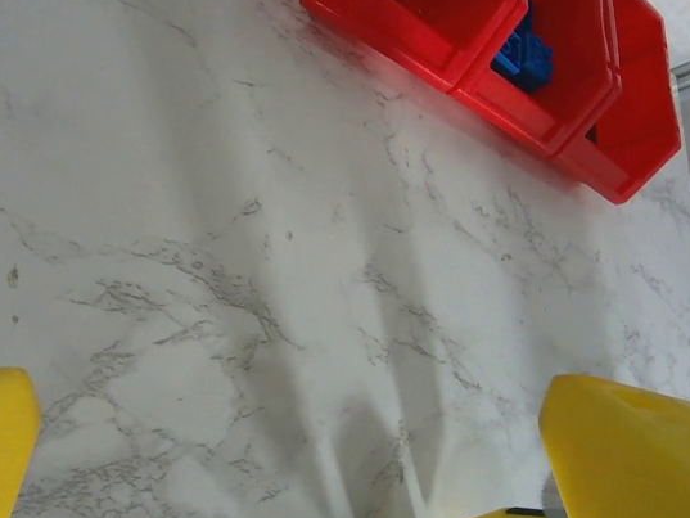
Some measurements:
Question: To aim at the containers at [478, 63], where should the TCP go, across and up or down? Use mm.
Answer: 122 mm to the right, 12 mm up.

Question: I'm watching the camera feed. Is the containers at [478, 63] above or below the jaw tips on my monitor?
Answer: Above.

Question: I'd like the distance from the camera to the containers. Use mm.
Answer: Approximately 327 mm.

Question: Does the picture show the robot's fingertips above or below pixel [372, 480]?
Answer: Above.

